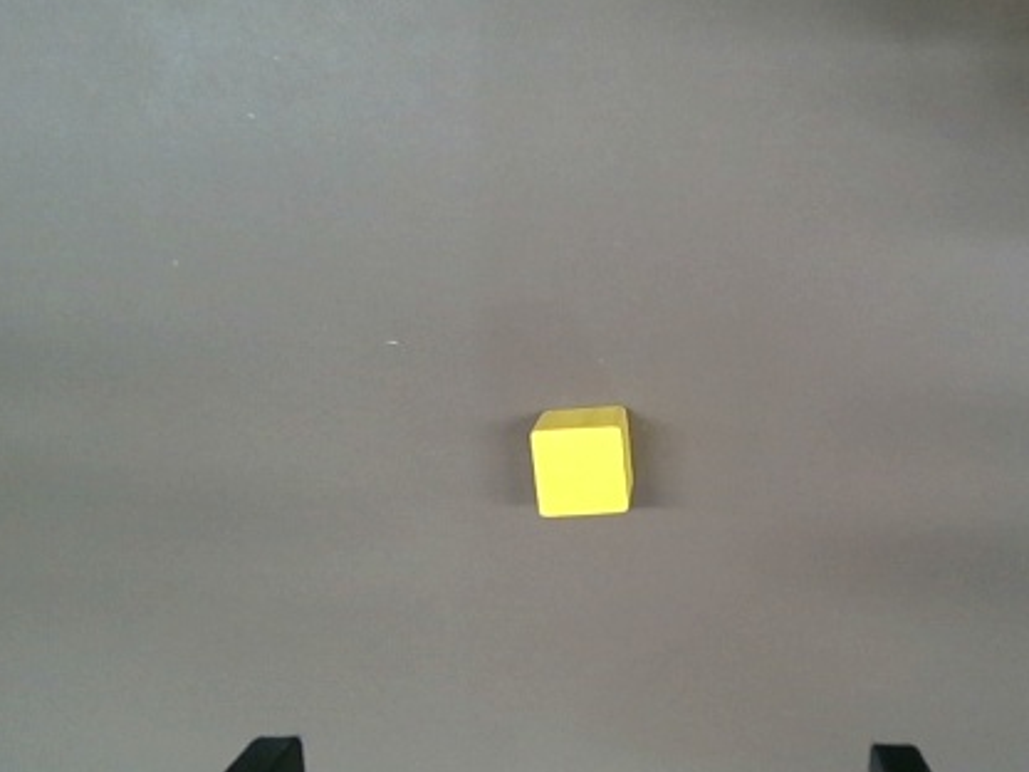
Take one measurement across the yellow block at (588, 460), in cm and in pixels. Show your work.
Actual size: about 5.1 cm
Edge pixels: (534, 465), (628, 458)
Size in the image = sqrt((628 - 534)^2 + (465 - 458)^2) = 94 px
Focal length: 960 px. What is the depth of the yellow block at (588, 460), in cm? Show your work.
Depth = focal length * actual size / size in the image = 960 * 5.1 / 94 = 52.1 cm
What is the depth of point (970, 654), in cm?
59.2
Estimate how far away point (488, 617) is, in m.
0.596
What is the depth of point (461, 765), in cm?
62.3
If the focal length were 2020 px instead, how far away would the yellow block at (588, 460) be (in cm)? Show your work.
Depth = focal length * actual size / size in the image = 2020 * 5.1 / 94 = 109.6 cm
